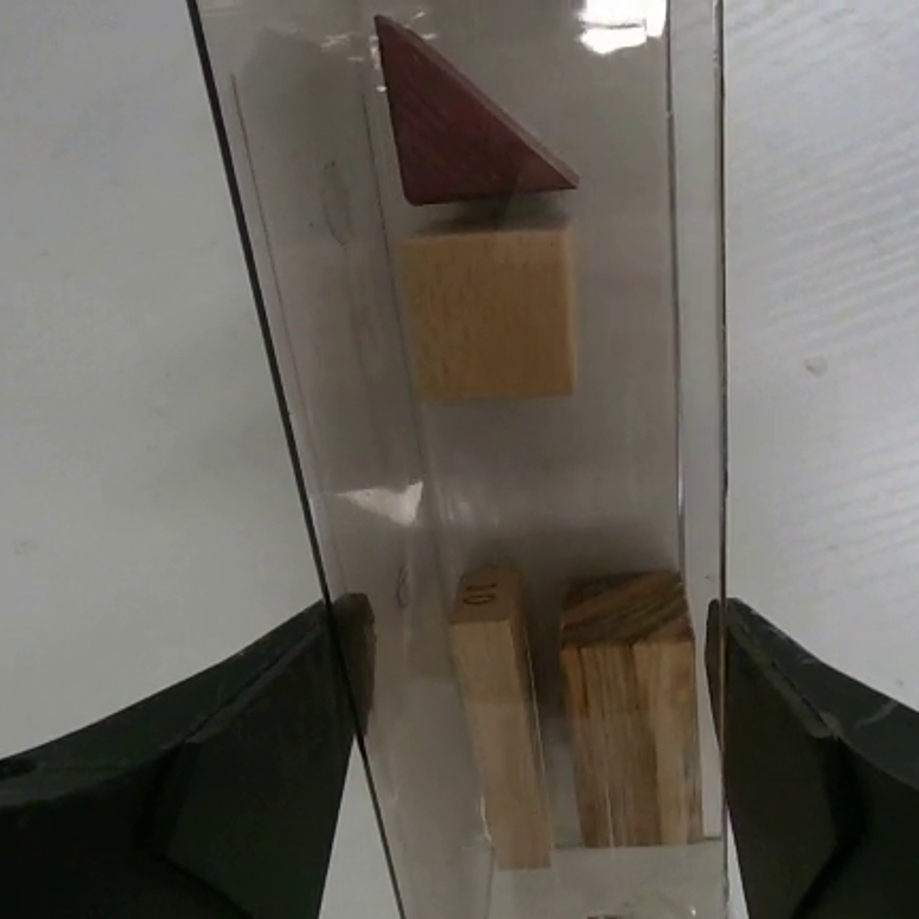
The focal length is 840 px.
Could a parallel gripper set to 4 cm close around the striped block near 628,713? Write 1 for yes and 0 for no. 1
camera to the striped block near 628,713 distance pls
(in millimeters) The camera is 159 mm from the striped block near 628,713.
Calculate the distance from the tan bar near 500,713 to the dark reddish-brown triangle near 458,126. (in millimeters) Just about 109 mm.
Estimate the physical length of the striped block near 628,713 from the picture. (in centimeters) close to 5.6 cm
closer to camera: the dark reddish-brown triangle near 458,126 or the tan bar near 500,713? It looks like the dark reddish-brown triangle is nearer.
